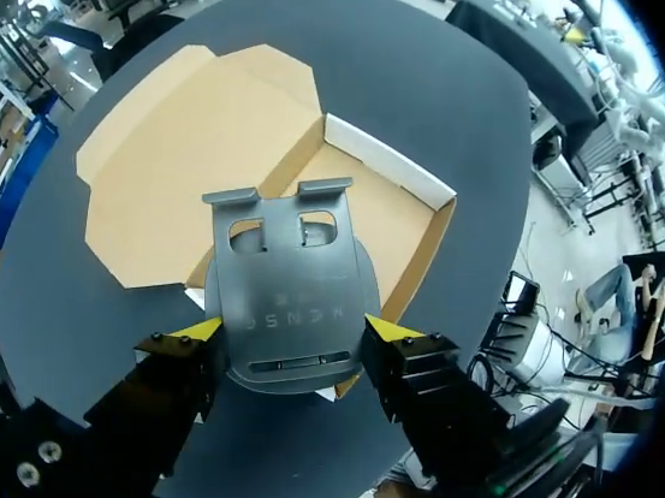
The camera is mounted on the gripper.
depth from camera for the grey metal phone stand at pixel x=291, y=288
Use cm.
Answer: 10.5 cm
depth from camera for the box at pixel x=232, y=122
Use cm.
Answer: 20.6 cm
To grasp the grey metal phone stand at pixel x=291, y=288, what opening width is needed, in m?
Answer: 0.081 m
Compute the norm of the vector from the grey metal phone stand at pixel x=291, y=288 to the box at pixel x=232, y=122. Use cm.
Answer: 16.7 cm
